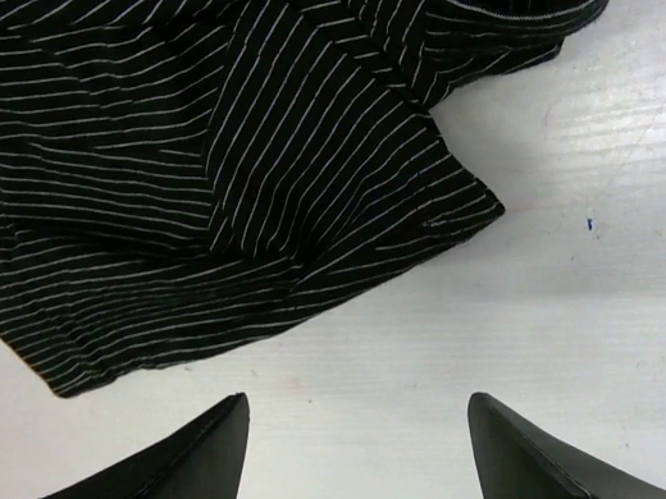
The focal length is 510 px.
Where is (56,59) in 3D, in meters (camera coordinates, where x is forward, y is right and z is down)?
(0.175, -0.094, -0.065)

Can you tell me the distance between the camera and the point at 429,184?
158 mm

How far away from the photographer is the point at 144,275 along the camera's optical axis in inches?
8.09

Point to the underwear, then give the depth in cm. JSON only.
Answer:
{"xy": [199, 152], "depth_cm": 17.9}

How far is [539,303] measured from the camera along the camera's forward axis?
19.8 centimetres

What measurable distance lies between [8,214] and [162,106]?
0.088 m

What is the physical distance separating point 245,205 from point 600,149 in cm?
12.0

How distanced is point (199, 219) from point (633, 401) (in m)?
0.203

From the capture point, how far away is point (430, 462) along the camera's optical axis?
0.908 feet

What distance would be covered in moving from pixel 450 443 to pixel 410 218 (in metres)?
0.158

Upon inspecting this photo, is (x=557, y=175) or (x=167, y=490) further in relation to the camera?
(x=557, y=175)

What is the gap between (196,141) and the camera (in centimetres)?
17.7

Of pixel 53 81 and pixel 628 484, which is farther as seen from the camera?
pixel 53 81

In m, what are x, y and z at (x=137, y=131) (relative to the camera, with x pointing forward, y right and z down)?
(0.181, -0.069, -0.042)

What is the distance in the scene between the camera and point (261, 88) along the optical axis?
16.0cm

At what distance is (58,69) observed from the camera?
0.177 m

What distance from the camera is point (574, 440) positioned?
24.2cm

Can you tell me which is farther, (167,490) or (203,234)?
(203,234)
